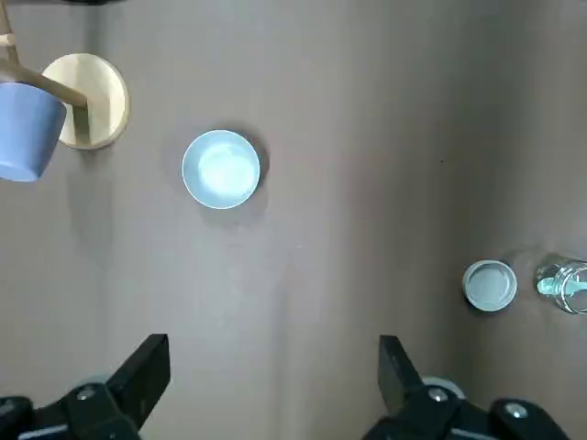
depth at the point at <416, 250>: 23.4 inches
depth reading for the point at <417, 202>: 23.1 inches
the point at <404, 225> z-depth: 23.3 inches
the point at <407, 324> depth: 23.8 inches
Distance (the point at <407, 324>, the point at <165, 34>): 24.6 inches
